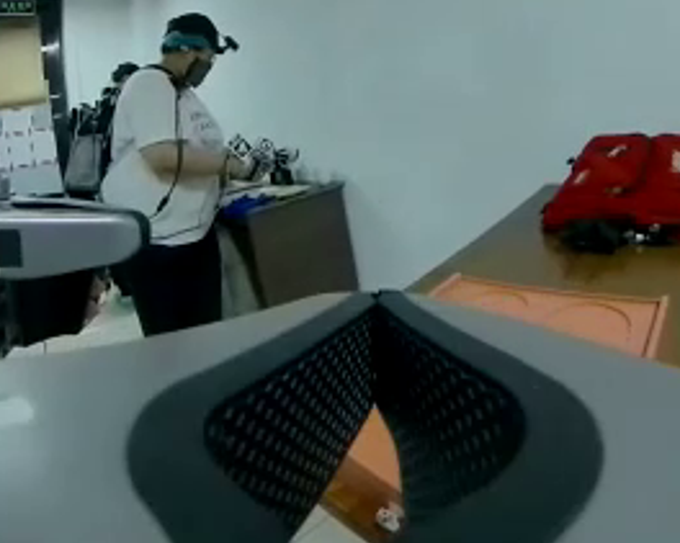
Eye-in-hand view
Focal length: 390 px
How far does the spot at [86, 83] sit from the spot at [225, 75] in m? 1.7 m
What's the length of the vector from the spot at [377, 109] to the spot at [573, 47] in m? 0.7 m
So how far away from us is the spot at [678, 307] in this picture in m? 0.4 m
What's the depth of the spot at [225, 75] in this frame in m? 2.0 m
